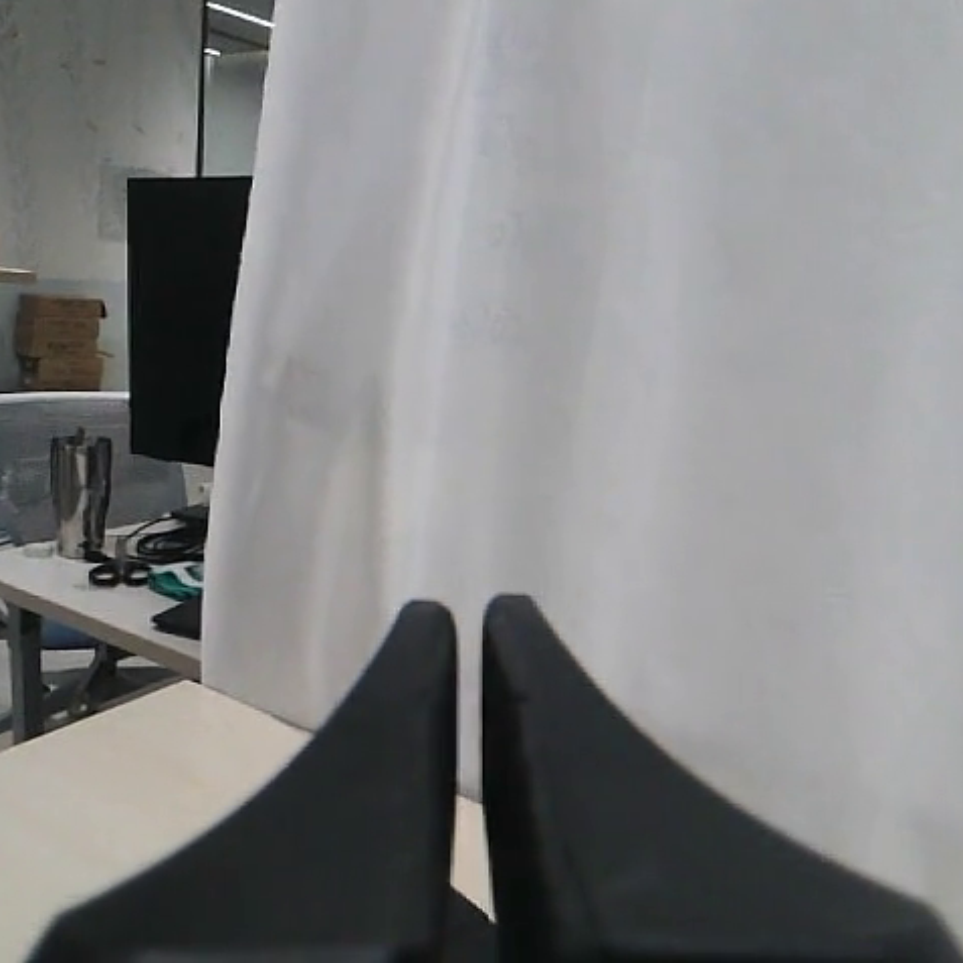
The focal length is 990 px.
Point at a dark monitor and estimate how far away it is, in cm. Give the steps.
Position in the image: (184, 221)
Edge pixels: (189, 178), (189, 461)
Size in the image = 461 − 178 = 283 px
Physical size ≈ 38.1 cm
Depth = focal length × physical size / size in the image = 990 × 38.1 / 283 = 133.3 cm
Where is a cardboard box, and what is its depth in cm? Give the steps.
Position in the image: (55, 326)
Edge pixels: (17, 325), (99, 328)
Size in the image = √((99 − 17)² + (328 − 325)²) = 82 px
Physical size ≈ 41.5 cm
Depth = focal length × physical size / size in the image = 990 × 41.5 / 82 = 501.0 cm
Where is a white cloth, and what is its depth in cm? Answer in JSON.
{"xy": [661, 311], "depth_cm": 73.9}
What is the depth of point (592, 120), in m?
0.761
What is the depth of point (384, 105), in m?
0.850
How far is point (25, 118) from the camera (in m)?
4.923
